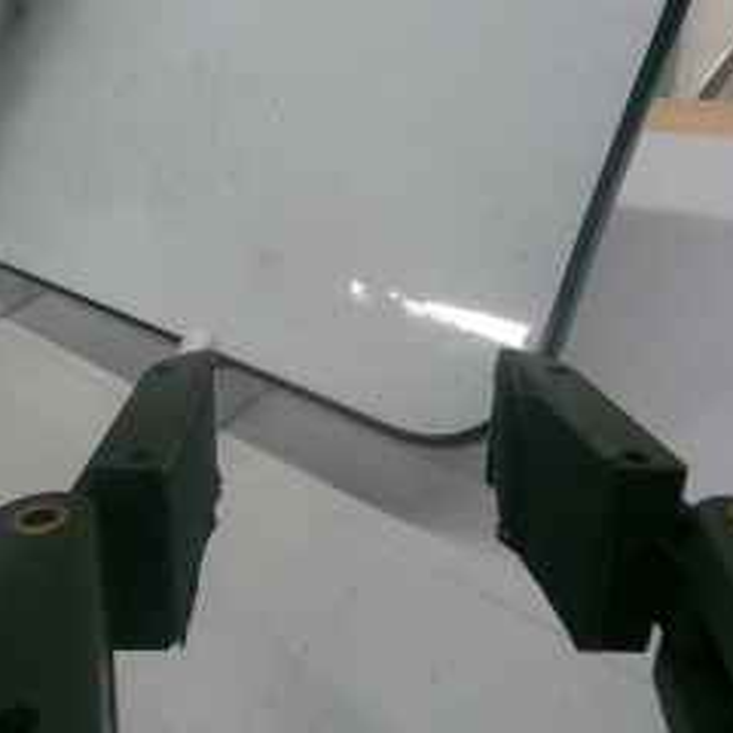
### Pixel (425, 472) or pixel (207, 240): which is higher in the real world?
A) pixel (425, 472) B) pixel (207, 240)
B)

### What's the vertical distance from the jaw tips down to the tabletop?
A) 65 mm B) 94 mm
B)

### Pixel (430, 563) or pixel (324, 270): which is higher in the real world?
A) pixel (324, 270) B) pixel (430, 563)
A)

